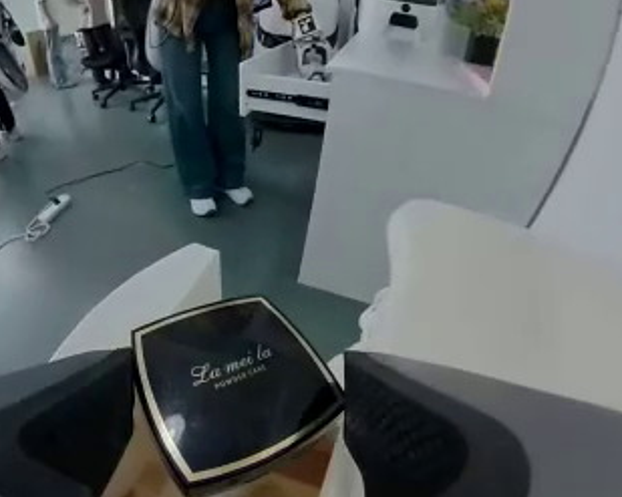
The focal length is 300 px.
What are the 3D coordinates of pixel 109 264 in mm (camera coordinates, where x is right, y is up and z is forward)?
(-793, -89, 1047)

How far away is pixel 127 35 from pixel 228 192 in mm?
1587

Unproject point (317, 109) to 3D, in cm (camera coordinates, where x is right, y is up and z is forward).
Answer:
(2.5, 34.6, 72.1)

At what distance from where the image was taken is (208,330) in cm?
10.3

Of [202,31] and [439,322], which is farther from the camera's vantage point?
[202,31]

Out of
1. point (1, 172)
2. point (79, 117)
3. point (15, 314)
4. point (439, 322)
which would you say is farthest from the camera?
point (79, 117)

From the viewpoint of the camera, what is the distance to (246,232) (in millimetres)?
1281

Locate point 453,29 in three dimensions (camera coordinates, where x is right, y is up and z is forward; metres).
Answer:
(0.571, 0.770, 0.937)

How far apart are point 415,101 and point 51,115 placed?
2.95m

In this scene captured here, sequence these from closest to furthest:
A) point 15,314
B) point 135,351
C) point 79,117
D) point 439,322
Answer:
point 135,351
point 439,322
point 15,314
point 79,117

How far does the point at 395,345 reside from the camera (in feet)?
0.53

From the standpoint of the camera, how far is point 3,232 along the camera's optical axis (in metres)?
1.00

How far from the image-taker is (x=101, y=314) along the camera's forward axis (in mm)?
170

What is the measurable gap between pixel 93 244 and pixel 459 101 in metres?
1.39

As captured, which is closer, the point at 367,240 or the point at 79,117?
the point at 367,240

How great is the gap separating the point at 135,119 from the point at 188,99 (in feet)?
4.55

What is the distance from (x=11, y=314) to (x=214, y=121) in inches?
44.49

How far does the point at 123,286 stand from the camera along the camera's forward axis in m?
0.19

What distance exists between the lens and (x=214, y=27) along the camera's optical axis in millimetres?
857

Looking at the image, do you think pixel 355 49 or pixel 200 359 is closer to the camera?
pixel 200 359

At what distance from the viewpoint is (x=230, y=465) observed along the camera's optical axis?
0.262 ft

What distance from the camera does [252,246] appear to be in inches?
48.48

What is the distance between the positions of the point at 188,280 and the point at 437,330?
16.2 cm
